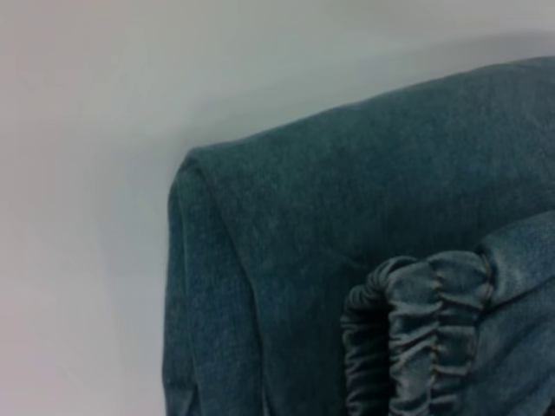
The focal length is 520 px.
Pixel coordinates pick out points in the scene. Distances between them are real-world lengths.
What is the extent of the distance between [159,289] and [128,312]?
0.042 ft

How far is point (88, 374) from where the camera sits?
0.577 ft

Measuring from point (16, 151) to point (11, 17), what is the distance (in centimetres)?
4.3

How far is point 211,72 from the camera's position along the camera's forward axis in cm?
19.9

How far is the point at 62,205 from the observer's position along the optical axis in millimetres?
174

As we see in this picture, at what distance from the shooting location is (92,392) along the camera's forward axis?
0.578ft

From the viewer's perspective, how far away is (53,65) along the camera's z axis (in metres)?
0.177

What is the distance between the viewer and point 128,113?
0.615ft

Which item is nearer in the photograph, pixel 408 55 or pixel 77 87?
pixel 77 87

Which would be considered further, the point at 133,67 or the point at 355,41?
the point at 355,41

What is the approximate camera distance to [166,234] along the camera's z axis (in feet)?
0.618

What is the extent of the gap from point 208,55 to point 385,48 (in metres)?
0.080

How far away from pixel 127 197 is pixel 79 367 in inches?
2.30

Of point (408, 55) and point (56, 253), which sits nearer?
point (56, 253)

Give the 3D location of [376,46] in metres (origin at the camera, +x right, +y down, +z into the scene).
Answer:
(0.041, -0.070, 0.228)

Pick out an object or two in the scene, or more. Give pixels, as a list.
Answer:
- ruffled elastic waist (416, 339)
- shorts (286, 261)

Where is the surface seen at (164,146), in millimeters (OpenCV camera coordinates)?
(-43, -23, 189)

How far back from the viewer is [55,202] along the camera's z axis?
6.82 inches
